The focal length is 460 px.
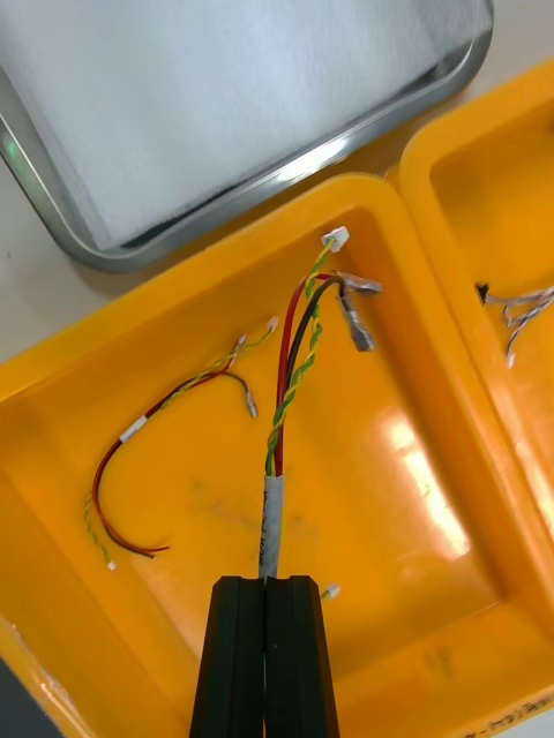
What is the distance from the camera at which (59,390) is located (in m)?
0.287

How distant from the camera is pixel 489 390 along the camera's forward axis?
9.21 inches

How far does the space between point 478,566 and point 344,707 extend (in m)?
0.140

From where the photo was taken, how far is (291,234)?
0.213 m

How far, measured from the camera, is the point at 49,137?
25.4 cm

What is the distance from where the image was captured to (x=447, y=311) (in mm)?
224

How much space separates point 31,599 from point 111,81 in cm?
30.5

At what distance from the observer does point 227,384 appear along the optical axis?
0.291 m

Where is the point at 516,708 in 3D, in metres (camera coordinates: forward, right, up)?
(0.281, 0.155, -0.212)

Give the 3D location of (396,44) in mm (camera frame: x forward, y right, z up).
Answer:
(252, 72, 181)

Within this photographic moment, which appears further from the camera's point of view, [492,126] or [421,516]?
[421,516]

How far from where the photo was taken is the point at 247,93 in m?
0.254

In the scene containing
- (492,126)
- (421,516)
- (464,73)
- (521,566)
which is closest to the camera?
(492,126)

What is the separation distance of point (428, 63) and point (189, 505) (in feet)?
1.004

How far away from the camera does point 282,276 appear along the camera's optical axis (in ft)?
0.916

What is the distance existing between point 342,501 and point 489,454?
0.108 meters

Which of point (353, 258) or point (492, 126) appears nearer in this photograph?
point (492, 126)

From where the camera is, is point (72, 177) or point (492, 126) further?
point (72, 177)

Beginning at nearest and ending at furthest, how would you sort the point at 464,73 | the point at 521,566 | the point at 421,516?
the point at 464,73
the point at 521,566
the point at 421,516

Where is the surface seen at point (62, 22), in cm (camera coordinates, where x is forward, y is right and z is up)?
(24.3, -11.0, 18.7)

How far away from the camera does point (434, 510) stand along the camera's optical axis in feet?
1.047

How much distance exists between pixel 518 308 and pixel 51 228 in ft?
0.925

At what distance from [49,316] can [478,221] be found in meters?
0.271
